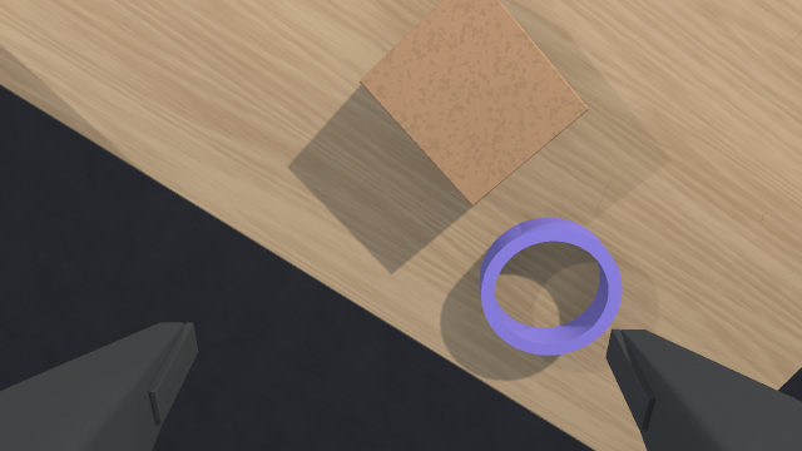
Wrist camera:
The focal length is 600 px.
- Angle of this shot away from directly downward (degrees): 18
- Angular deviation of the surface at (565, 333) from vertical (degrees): 0
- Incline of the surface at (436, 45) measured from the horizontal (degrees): 0
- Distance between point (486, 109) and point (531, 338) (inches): 7
